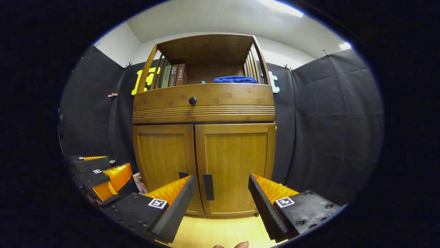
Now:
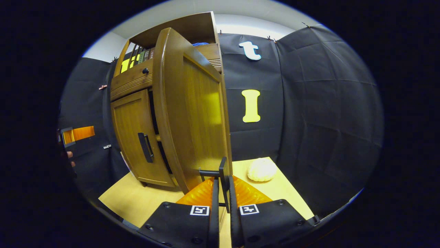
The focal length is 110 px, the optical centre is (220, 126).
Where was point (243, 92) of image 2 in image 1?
hidden
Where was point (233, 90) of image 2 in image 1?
hidden
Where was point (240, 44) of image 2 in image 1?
hidden
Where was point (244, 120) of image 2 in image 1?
hidden
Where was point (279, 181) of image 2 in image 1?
hidden
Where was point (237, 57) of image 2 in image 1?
hidden
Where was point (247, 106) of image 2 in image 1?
hidden
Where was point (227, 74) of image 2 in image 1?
hidden
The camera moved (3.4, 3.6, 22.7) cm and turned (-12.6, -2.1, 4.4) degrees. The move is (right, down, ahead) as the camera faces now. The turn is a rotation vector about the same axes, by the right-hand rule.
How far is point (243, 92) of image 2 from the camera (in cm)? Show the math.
Same point in image 1: hidden, so can't triangulate
Depth ≈ 80.0 cm
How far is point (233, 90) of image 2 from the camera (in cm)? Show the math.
Same point in image 1: hidden, so can't triangulate
Depth ≈ 79.7 cm
